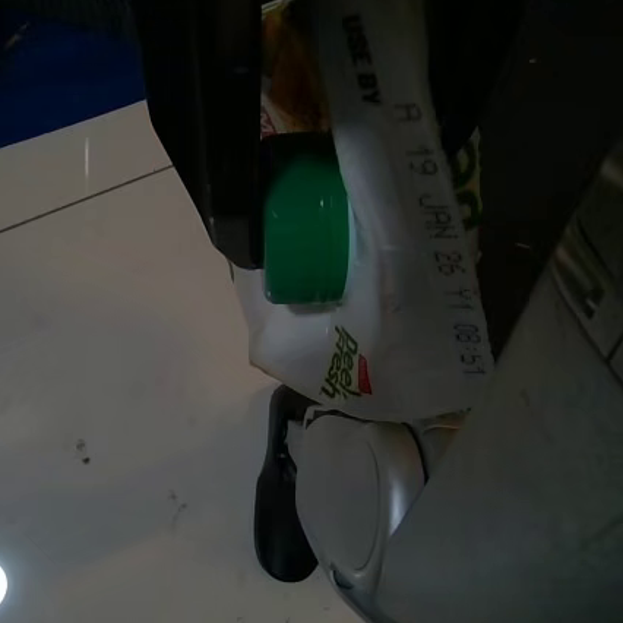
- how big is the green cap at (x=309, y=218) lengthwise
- 2.3cm.
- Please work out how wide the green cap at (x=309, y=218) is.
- 1.2cm.
